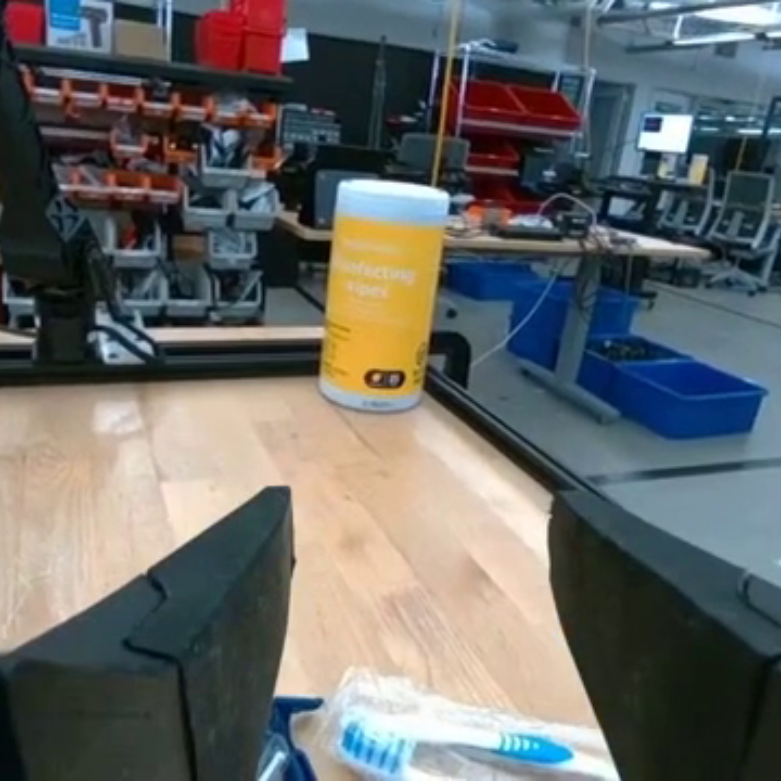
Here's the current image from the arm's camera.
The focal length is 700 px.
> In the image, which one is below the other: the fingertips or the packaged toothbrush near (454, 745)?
the packaged toothbrush near (454, 745)
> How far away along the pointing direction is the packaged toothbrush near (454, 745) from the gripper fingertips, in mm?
144
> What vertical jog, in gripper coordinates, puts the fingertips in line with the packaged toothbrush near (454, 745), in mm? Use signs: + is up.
-205
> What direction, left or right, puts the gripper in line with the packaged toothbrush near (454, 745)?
right
